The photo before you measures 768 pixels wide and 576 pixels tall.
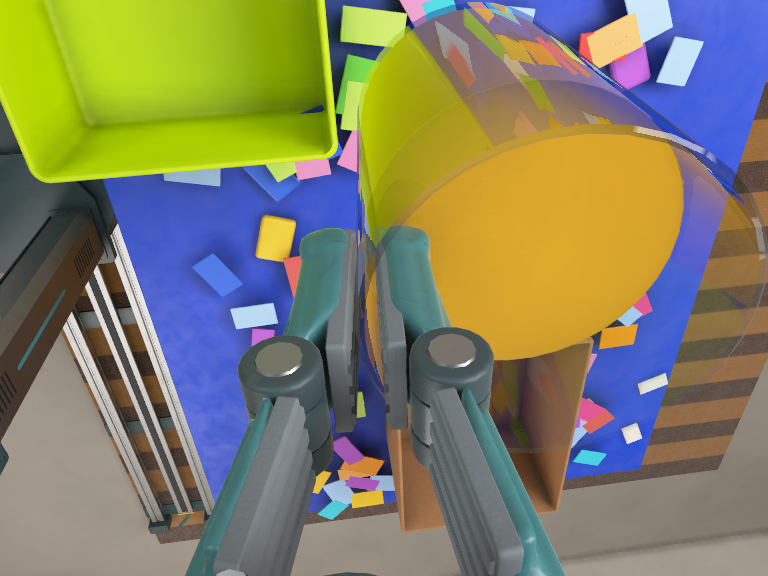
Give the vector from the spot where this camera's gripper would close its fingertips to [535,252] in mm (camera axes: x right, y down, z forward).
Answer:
(46, -13, 24)

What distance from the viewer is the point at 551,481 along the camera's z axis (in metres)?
0.875

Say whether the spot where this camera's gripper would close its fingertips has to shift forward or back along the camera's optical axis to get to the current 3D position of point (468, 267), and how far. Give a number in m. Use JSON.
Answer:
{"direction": "forward", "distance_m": 0.026}

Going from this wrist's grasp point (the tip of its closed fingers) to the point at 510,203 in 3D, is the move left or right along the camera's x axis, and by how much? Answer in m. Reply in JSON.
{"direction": "right", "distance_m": 0.037}

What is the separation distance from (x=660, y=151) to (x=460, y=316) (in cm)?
6.9

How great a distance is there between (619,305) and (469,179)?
0.064 m

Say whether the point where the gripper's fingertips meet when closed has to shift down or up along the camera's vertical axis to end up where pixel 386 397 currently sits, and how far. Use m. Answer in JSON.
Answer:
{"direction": "down", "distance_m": 0.019}

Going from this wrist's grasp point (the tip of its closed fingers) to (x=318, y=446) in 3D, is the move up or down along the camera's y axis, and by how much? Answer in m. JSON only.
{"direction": "down", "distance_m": 0.027}

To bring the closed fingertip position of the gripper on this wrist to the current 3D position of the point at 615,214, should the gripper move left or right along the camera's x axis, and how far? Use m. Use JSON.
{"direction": "right", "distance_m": 0.066}

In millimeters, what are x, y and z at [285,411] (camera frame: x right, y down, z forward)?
(-16, 20, 93)

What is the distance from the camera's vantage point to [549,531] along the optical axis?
2548mm

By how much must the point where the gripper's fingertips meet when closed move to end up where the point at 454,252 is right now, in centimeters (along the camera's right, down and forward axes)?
(2.3, -1.3, 2.3)

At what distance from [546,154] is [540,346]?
0.210 ft

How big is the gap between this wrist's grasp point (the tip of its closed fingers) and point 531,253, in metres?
0.053

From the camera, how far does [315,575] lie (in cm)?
252.3

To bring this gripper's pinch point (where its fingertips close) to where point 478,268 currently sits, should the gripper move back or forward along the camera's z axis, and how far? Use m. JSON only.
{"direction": "forward", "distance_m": 0.027}

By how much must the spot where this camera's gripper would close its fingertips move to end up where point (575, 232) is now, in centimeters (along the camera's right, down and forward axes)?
(5.6, -1.8, 2.1)

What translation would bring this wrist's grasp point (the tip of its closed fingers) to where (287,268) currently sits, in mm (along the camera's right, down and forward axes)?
(-123, -29, 621)

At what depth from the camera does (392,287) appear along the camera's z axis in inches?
4.68

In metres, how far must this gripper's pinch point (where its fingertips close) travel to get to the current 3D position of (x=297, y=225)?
0.629
